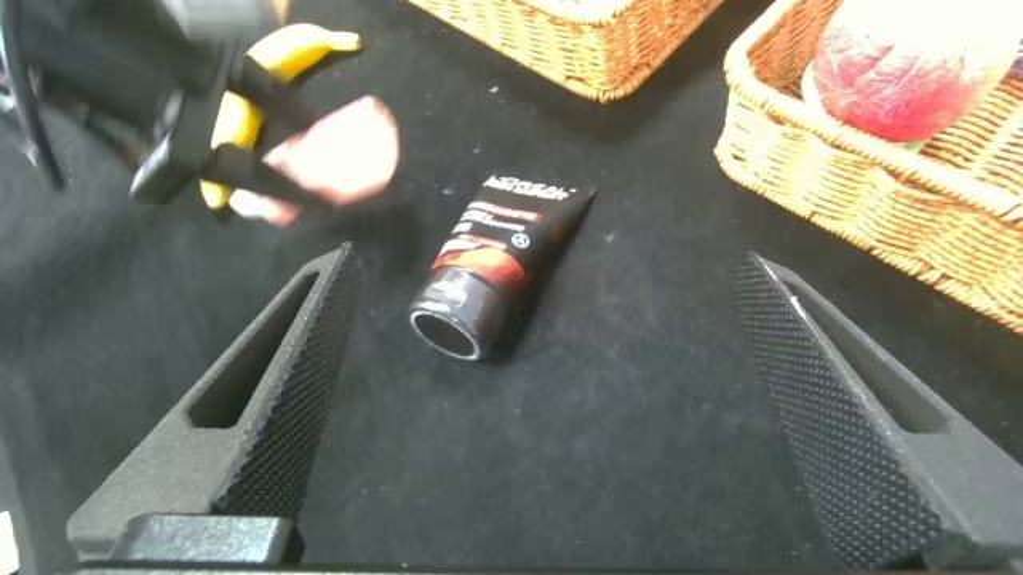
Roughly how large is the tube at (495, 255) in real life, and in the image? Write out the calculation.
Real span: about 12.1 cm
Edge pixels: (433, 346), (545, 184)
Span in the image = sqrt((545 - 433)^2 + (346 - 184)^2) = 197 px
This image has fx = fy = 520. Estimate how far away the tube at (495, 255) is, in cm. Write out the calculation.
Distance from the camera = focal length * real span / span in the image = 520 * 12.1 / 197 = 31.9 cm
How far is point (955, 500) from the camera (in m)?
0.066
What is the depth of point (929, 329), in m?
0.235
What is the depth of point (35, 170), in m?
0.505
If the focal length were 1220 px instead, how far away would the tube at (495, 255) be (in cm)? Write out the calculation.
Distance from the camera = focal length * real span / span in the image = 1220 * 12.1 / 197 = 74.9 cm
